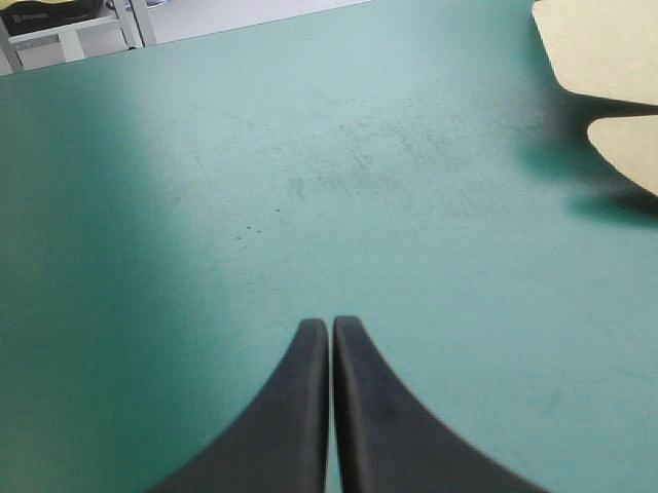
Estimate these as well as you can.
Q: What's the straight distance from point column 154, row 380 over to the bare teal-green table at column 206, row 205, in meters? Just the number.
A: 0.17
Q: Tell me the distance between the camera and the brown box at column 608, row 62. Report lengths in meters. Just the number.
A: 0.45
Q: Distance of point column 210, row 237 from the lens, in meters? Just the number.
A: 0.40
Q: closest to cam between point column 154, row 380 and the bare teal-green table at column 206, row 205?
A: point column 154, row 380
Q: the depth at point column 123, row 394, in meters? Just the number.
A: 0.30
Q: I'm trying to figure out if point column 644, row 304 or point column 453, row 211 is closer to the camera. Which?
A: point column 644, row 304
